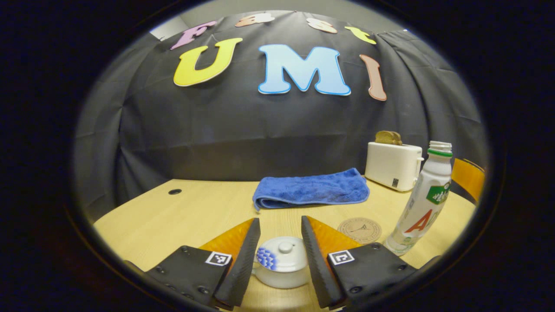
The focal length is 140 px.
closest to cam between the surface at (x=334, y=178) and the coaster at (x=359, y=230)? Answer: The coaster at (x=359, y=230).
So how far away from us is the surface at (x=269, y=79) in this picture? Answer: 22.2 in.
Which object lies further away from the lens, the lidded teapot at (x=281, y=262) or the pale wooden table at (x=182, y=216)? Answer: The pale wooden table.
